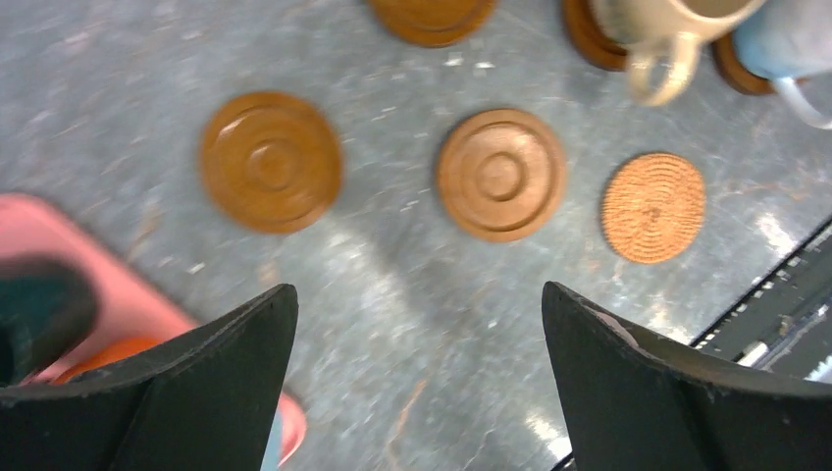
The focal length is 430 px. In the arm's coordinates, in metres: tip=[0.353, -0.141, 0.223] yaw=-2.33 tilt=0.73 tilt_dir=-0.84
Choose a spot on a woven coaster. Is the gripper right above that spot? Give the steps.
Woven coaster: pixel (653, 198)
Spot straight below the gripper: (399, 219)
Offset right in the image ≈ 0.225 m
Offset up in the image ≈ 0.015 m
Image right, in the arm's axes = (cos(yaw), sin(yaw)) = (cos(-2.33), sin(-2.33)) = (-0.688, -0.725)
Image up, in the arm's axes = (-sin(yaw), cos(yaw)) = (0.725, -0.688)
Move = offset right × image right + offset up × image up = 0.225 × (-0.688, -0.725) + 0.015 × (0.725, -0.688) = (-0.144, -0.173) m
New position = tip + move = (0.353, -0.141) + (-0.144, -0.173) = (0.209, -0.314) m
Length of the move = √((-0.144)² + (-0.173)²) = 0.225 m
Lined up (within 0.02 m)? 0.225 ≥ 0.02, so no
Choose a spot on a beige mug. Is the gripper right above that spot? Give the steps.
Beige mug: pixel (659, 28)
Spot straight below the gripper: (399, 219)
Offset right in the image ≈ 0.168 m
Offset up in the image ≈ 0.131 m
Image right, in the arm's axes = (cos(yaw), sin(yaw)) = (cos(-2.33), sin(-2.33)) = (-0.688, -0.725)
Image up, in the arm's axes = (-sin(yaw), cos(yaw)) = (0.725, -0.688)
Move = offset right × image right + offset up × image up = 0.168 × (-0.688, -0.725) + 0.131 × (0.725, -0.688) = (-0.021, -0.212) m
New position = tip + move = (0.353, -0.141) + (-0.021, -0.212) = (0.332, -0.353) m
Length of the move = √((-0.021)² + (-0.212)²) = 0.213 m
Lined up (within 0.02 m)? 0.213 ≥ 0.02, so no
